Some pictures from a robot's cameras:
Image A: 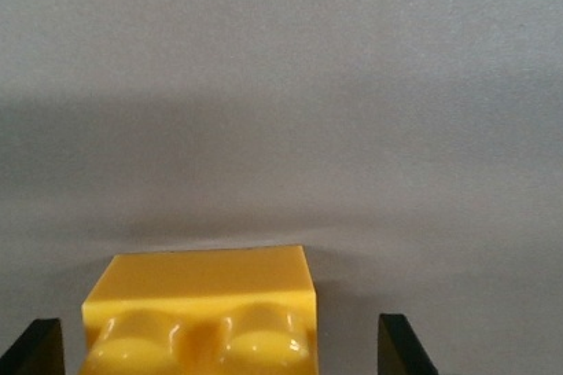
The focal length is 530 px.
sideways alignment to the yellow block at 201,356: 0.004 m left
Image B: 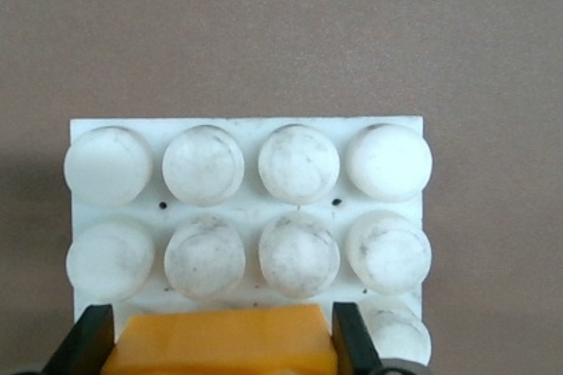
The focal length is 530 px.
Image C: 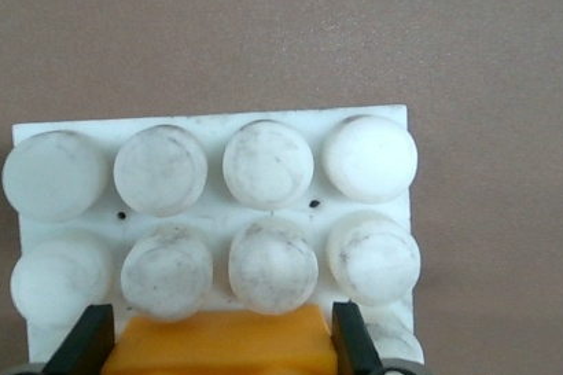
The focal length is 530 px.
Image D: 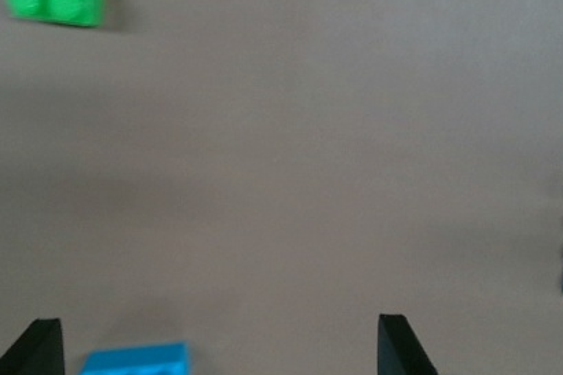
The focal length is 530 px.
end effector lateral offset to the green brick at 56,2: 0.148 m left
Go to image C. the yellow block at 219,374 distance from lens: 0.140 m
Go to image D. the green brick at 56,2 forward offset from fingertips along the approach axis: 0.266 m
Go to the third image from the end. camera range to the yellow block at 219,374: 0.140 m
